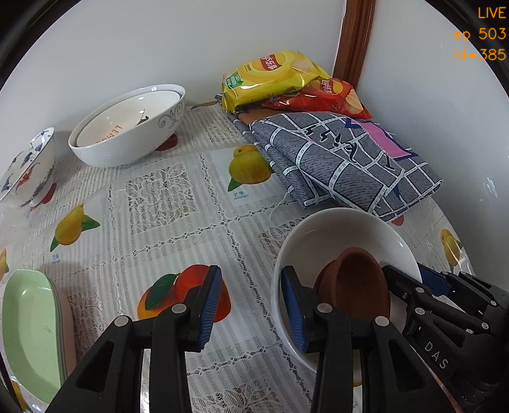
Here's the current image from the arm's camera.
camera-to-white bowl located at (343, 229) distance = 0.141 metres
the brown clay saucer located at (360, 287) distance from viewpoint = 0.121 metres
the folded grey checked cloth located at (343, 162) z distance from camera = 0.162 metres
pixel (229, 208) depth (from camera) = 0.202 metres
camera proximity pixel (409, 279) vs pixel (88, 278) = pixel (409, 279)
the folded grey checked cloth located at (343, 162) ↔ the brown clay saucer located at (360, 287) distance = 0.107 metres
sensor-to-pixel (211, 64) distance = 0.322 metres
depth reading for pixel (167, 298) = 0.141 metres
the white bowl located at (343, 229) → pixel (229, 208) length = 0.114 metres
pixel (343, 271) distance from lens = 0.122 metres
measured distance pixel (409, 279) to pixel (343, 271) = 0.055 metres
